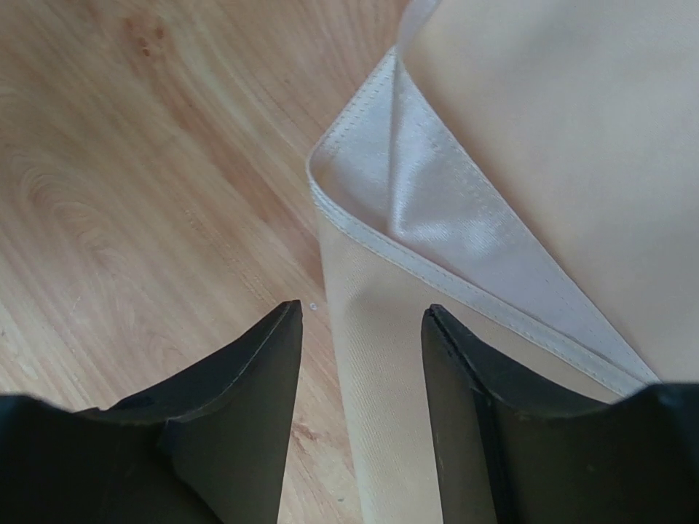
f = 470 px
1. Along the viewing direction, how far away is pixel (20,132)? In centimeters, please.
25.8 centimeters.
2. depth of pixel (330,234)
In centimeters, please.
19.8 centimeters.
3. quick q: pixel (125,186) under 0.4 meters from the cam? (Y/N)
Y.
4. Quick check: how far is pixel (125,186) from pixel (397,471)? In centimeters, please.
18.8 centimeters.
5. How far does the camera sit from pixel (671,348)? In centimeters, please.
16.1 centimeters.
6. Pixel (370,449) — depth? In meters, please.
0.205 meters.
